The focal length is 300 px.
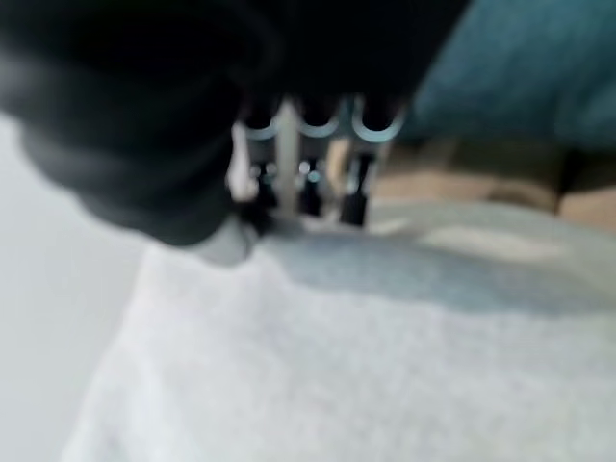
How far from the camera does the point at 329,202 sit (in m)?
0.13

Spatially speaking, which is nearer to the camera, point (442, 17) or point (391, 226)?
point (442, 17)

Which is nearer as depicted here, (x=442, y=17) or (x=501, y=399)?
(x=442, y=17)

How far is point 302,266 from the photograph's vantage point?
0.11 meters

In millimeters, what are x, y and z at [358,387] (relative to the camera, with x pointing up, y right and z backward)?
(-44, 20, -95)

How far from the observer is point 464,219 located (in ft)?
0.46

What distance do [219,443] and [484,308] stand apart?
96 millimetres

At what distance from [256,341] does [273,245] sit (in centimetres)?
3.5

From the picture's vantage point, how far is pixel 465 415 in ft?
0.29

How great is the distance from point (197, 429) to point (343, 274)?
0.07 m

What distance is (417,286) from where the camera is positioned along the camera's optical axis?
0.10 metres

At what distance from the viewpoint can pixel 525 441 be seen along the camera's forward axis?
0.08 meters

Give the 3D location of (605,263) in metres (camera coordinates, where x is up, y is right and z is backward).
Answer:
(-0.006, 0.113, -0.109)

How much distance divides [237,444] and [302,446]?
2.3 centimetres

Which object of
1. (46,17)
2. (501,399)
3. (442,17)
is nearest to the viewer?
(46,17)

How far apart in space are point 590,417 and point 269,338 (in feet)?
0.31

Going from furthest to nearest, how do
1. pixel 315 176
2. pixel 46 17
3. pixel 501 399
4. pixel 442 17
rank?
pixel 315 176 → pixel 501 399 → pixel 442 17 → pixel 46 17

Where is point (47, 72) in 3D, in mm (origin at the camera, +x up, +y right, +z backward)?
(21, -30, -37)

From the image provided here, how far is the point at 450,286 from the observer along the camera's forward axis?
0.321 feet

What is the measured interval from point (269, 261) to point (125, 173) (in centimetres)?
7.0

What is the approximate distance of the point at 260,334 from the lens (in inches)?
4.23

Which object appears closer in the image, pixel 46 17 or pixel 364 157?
pixel 46 17

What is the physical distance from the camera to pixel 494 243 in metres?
0.13
